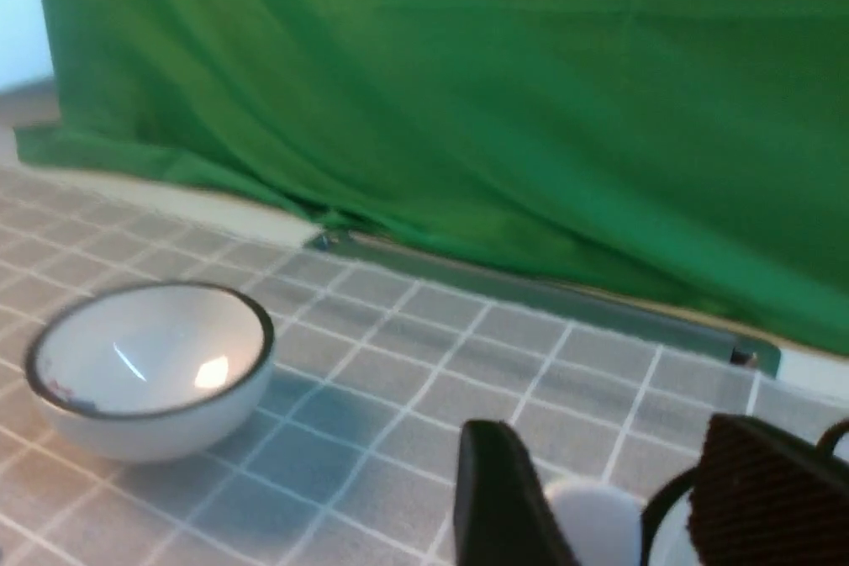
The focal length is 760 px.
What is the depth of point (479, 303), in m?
0.468
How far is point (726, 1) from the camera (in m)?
0.389
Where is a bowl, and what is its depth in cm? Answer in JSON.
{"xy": [148, 367], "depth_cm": 38.2}
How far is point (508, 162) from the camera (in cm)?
48.3
